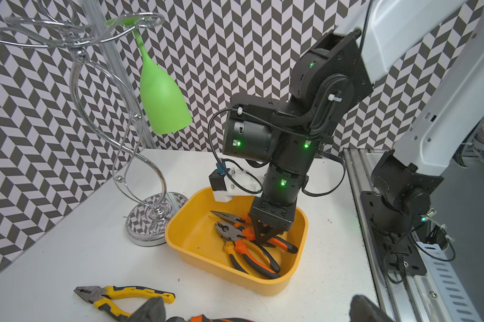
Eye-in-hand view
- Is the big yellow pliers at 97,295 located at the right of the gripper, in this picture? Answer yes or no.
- No.
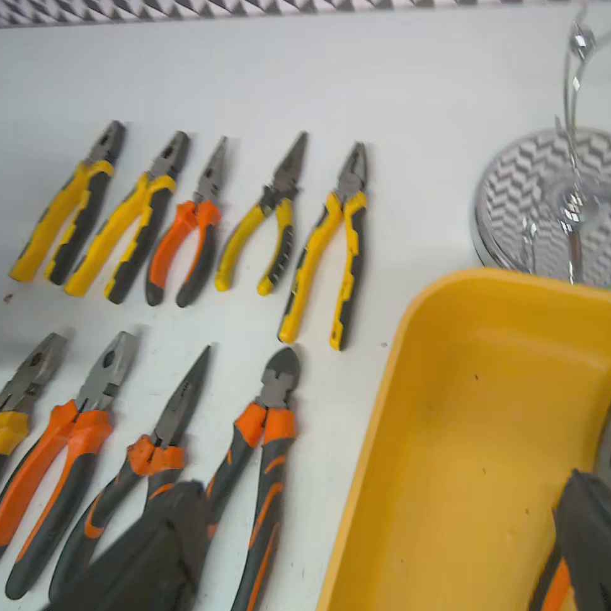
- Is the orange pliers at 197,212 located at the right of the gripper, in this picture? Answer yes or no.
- No.
